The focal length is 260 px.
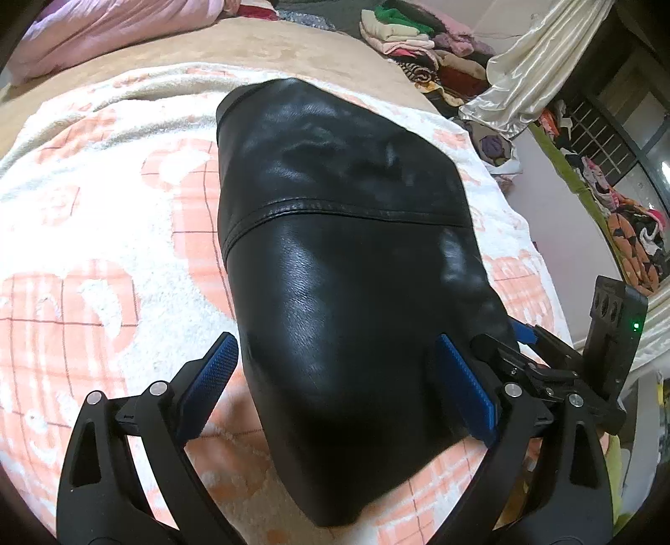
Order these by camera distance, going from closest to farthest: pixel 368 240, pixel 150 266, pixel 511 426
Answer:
pixel 511 426, pixel 368 240, pixel 150 266

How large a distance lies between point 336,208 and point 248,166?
2.22 inches

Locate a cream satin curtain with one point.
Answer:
(540, 67)

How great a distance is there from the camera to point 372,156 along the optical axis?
15.9cm

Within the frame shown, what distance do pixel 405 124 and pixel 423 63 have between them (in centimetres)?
112.3

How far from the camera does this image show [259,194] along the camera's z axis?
12.3cm

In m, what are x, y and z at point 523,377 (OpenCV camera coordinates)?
(0.119, 0.069, 0.119)

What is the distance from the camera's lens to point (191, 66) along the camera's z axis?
304 mm

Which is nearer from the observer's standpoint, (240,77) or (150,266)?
(150,266)

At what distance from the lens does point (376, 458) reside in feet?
0.313

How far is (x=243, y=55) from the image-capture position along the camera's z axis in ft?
1.466

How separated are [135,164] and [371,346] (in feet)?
0.933

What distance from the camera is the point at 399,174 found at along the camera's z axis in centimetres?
16.6

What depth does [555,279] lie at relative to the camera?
48.03 inches

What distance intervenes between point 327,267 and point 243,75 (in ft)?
1.472

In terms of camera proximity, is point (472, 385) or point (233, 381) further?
point (233, 381)

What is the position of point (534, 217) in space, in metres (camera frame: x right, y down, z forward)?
(1.353, -0.336, 1.346)

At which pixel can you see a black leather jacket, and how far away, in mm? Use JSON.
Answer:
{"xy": [335, 235], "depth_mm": 124}

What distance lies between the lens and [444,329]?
13.6cm
